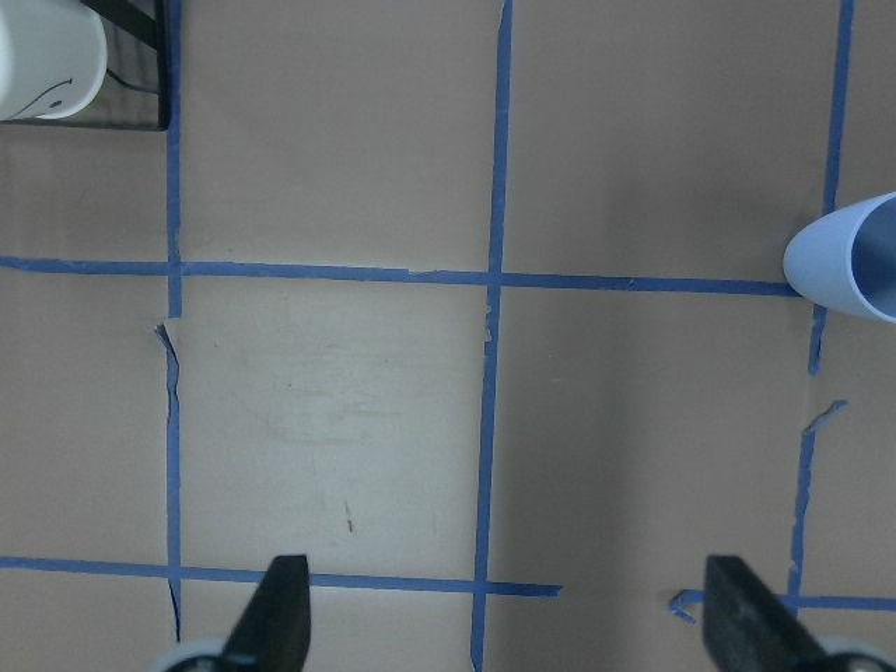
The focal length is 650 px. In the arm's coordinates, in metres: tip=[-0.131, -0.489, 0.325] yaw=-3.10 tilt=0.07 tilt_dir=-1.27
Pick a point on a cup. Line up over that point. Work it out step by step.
Cup: at (842, 258)
Where the gripper would land: (480, 395)
Error right in the image ≈ 0.214 m
Error up in the image ≈ 0.092 m
Image right, in the arm's axes = (cos(yaw), sin(yaw)) = (cos(-3.10), sin(-3.10)) = (-0.999, -0.042)
Image up, in the arm's axes = (-sin(yaw), cos(yaw)) = (0.042, -0.999)
Move = error right * image right + error up * image up = 0.214 * (-0.999, -0.042) + 0.092 * (0.042, -0.999) = (-0.210, -0.101) m
Target = tip + move = (-0.131, -0.489) + (-0.210, -0.101) = (-0.341, -0.590) m
Length of the move = sqrt((-0.210)^2 + (-0.101)^2) = 0.233 m
Lined up before the move (within 0.02 m)? 0.233 >= 0.02, so no
